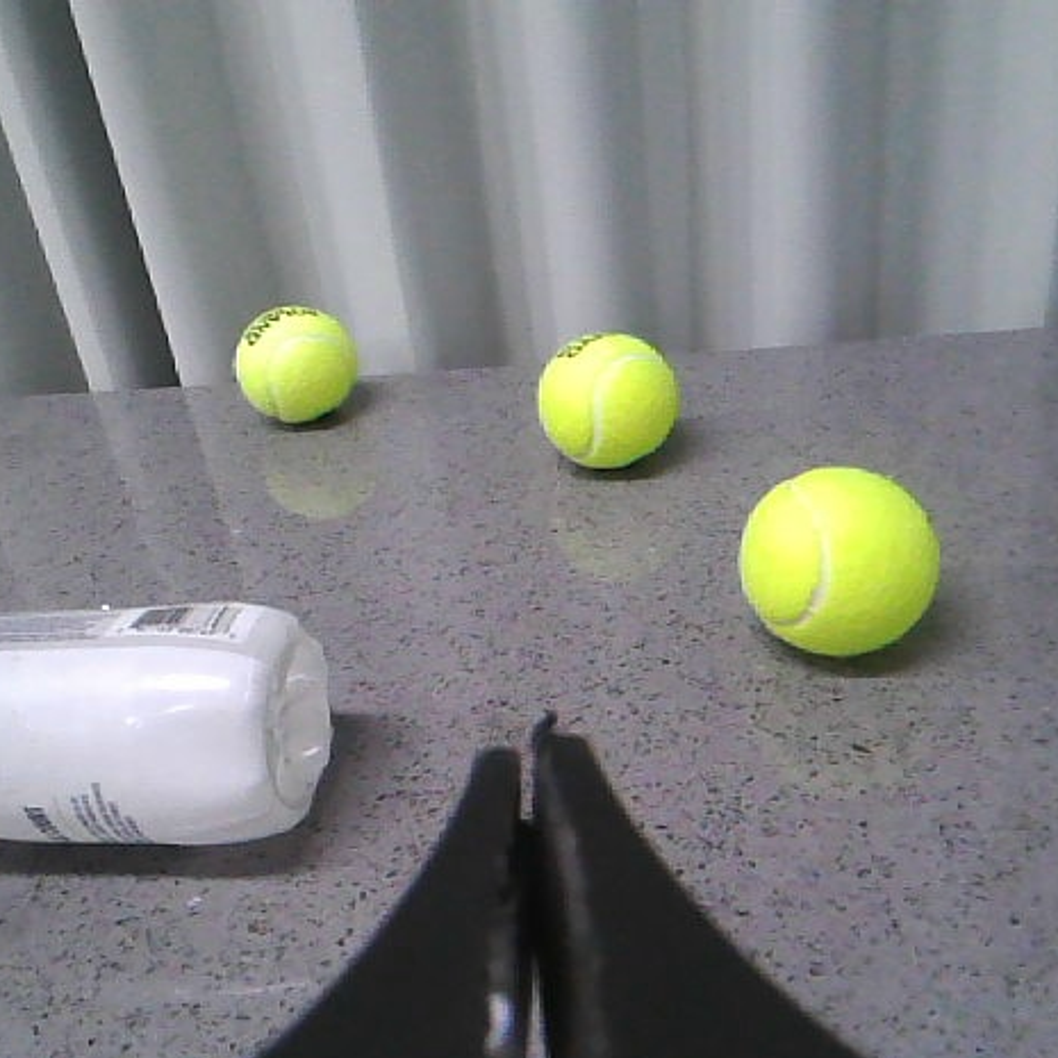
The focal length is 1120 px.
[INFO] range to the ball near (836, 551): 37cm
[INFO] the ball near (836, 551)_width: 6cm
